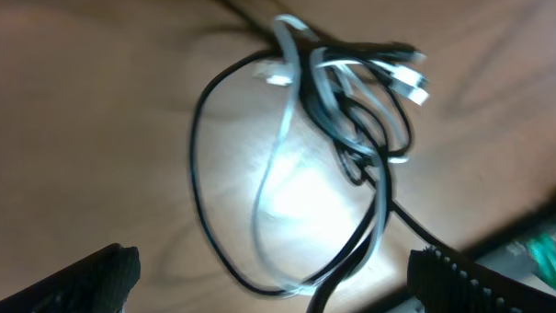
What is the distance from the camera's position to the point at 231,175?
0.251 meters

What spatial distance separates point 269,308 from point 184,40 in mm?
266

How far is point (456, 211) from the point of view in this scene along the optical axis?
303mm

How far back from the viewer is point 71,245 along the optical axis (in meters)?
0.250

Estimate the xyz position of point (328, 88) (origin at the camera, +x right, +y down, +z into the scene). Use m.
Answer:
(0.040, -0.054, 0.239)

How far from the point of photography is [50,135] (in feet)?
0.711

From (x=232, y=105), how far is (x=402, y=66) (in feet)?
0.458

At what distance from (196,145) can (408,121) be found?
0.181 meters

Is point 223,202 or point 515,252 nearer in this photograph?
point 223,202

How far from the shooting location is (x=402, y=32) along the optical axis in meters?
0.232

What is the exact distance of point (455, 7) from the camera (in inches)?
9.14

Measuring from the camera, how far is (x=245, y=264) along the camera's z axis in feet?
0.936

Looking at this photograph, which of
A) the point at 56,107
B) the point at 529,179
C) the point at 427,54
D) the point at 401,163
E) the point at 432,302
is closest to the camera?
the point at 432,302

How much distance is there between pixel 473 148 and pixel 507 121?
39 millimetres

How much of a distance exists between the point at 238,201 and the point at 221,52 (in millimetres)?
122

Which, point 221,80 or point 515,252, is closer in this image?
point 221,80

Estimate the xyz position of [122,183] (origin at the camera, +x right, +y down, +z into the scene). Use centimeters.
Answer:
(-12.5, 2.2, 23.8)

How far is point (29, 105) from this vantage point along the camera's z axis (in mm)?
208

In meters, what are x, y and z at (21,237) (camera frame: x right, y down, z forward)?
(-0.210, 0.066, 0.240)

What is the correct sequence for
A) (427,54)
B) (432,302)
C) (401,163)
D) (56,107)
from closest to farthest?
(432,302) → (56,107) → (427,54) → (401,163)

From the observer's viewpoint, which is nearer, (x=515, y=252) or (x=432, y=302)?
(x=432, y=302)

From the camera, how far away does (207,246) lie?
271mm

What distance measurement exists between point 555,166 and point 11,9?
18.82 inches
